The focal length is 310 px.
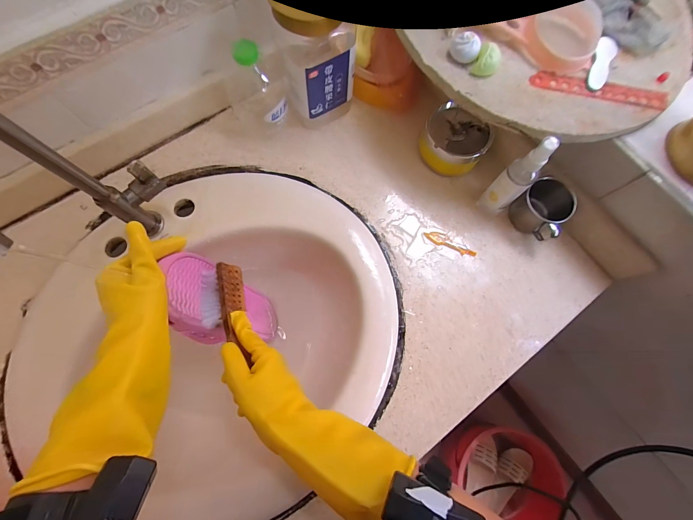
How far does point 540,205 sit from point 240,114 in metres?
0.492

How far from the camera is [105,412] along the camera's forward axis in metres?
0.230

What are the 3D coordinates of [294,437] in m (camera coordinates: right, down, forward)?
(-0.047, 0.161, 0.279)

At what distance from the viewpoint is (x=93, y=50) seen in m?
0.359

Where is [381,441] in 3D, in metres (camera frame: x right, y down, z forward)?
(0.034, 0.173, 0.295)

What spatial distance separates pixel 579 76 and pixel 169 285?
0.530 m

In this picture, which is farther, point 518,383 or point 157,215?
point 518,383

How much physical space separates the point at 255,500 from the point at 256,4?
643 millimetres

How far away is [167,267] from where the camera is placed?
13.32 inches

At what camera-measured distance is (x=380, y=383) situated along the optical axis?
0.400 m

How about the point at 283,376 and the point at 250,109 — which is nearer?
the point at 283,376

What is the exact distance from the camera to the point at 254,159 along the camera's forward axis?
0.488 m

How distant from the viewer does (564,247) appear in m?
0.463

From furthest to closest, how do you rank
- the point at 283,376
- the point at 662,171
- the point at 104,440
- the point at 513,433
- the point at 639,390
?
the point at 513,433 → the point at 639,390 → the point at 662,171 → the point at 283,376 → the point at 104,440

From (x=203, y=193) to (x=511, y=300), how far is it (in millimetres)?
475

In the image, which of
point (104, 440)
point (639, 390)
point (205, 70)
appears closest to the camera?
point (104, 440)

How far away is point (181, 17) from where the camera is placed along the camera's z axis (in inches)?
15.16

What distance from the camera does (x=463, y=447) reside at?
0.871 metres

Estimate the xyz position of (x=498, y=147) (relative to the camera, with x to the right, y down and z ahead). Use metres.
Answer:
(0.234, -0.173, 0.476)

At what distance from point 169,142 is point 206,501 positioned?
0.508 meters

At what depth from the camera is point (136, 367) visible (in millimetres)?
249

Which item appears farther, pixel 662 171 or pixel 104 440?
pixel 662 171

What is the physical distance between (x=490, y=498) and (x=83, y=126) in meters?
1.341
